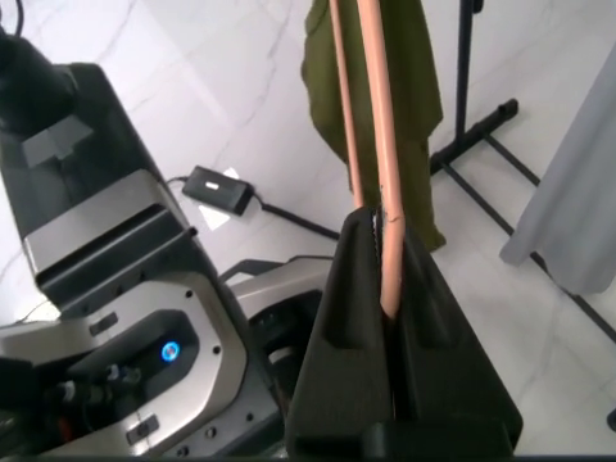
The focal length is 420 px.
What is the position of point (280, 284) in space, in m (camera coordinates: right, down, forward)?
(-0.055, 0.109, 0.871)

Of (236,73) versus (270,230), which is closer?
(270,230)

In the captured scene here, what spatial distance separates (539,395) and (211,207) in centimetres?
100.3

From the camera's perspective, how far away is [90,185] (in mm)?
457

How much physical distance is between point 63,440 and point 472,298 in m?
0.883

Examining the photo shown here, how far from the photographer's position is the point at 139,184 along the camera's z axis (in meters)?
0.437

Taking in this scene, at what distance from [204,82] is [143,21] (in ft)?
1.647

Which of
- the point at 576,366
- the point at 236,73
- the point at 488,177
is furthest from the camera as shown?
the point at 236,73

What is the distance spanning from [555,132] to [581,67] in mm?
237

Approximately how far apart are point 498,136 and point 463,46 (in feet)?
1.331

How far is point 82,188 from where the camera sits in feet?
1.502

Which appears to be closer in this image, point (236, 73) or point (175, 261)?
point (175, 261)

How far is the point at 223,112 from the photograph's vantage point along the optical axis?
1.429 m

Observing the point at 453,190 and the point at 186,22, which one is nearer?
the point at 453,190

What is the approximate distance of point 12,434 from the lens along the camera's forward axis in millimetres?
302

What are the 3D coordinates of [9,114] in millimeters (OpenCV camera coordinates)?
(-313, -122, 459)

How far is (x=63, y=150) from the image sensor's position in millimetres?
476

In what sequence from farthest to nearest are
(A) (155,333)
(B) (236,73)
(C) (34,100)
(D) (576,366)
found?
(B) (236,73) > (D) (576,366) > (C) (34,100) > (A) (155,333)

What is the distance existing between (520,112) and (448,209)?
0.363m

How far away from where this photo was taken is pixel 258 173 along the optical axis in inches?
51.00

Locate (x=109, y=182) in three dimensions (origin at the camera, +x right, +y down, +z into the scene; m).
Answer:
(-0.208, -0.051, 0.455)

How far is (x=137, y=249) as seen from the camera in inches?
16.95

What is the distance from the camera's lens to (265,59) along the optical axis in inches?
58.26
